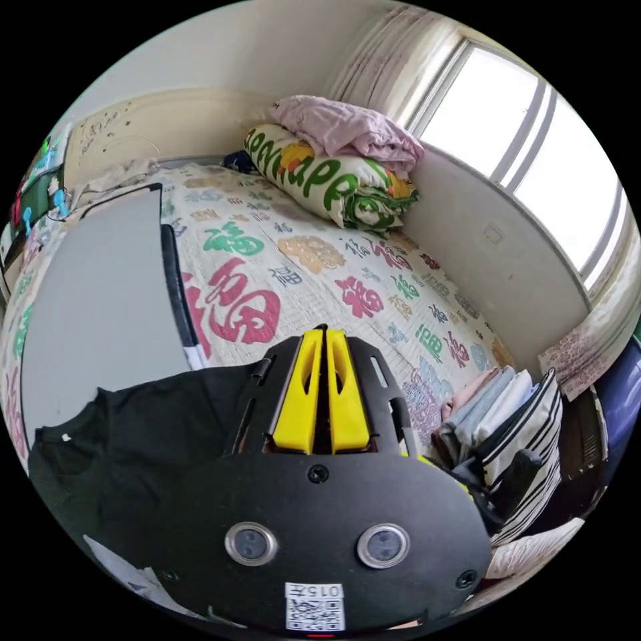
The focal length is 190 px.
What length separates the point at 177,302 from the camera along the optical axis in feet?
1.15

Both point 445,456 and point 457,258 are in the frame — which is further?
point 457,258

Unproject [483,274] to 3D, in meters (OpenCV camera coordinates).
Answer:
(1.137, -0.368, 1.001)

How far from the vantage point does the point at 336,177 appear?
2.436ft

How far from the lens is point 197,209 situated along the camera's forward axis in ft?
2.10

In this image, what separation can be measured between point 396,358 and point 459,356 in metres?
0.40

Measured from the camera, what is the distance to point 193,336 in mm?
329

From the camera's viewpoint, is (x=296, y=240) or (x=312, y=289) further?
(x=296, y=240)

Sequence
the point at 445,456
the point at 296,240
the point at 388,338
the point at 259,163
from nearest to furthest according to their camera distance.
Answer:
the point at 445,456 < the point at 388,338 < the point at 296,240 < the point at 259,163

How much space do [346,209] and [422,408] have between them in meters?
0.97

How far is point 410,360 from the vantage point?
52.8 cm

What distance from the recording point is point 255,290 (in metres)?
0.48

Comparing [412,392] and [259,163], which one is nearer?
[412,392]

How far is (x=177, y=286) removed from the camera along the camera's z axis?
0.37 metres

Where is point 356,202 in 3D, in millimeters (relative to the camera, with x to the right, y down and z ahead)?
(183, -662, 865)

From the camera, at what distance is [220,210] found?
2.252 ft

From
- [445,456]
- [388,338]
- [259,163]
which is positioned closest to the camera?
[445,456]

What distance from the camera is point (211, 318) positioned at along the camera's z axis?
38.0cm

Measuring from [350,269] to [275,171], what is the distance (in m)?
0.94

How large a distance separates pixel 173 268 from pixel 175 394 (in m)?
0.35

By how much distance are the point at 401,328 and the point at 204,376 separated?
0.58 metres

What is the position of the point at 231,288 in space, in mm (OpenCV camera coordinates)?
(-237, -99, 449)

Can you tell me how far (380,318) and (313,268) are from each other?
0.29 metres
